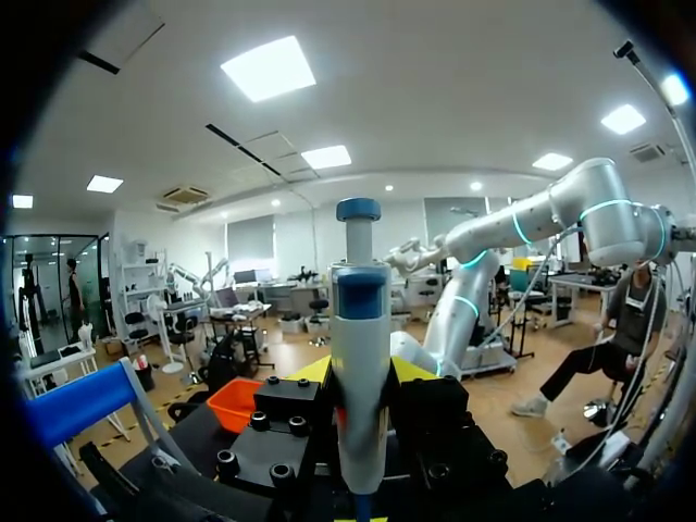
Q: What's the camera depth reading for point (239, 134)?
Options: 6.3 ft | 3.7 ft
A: 6.3 ft
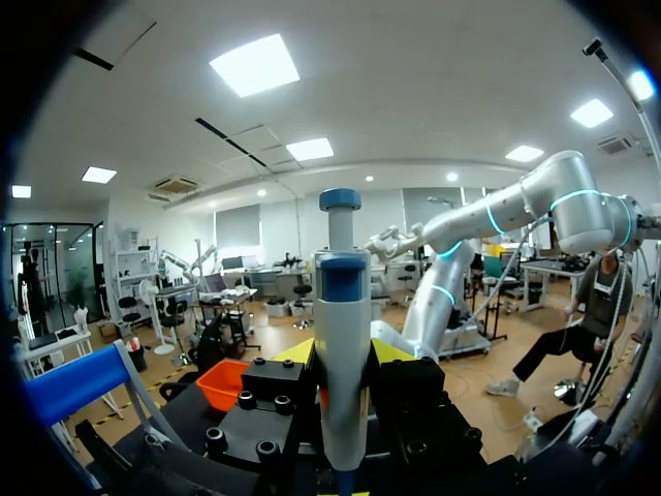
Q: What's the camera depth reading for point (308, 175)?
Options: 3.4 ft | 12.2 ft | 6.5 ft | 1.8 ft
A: 12.2 ft
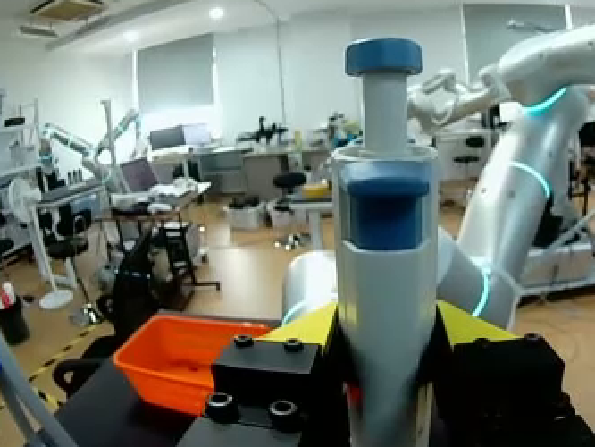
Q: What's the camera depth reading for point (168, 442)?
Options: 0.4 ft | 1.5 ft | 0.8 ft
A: 1.5 ft
